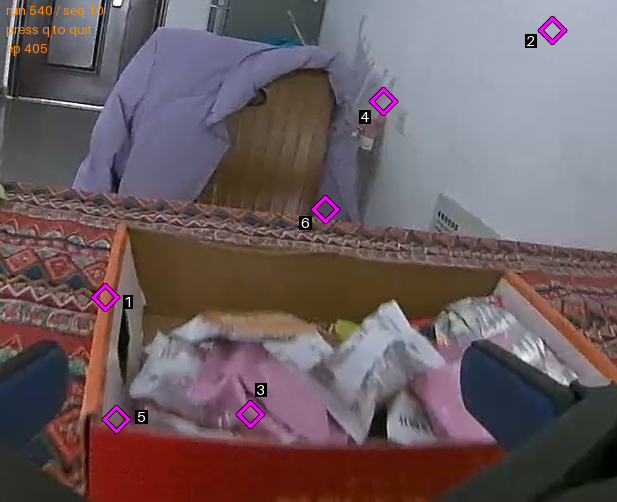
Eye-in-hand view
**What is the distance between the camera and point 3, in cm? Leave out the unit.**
28.5

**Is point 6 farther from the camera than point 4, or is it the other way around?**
point 4

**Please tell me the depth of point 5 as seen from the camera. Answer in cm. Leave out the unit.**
27.5

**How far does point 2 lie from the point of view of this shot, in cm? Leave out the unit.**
129.9

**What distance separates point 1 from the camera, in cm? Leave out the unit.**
33.2

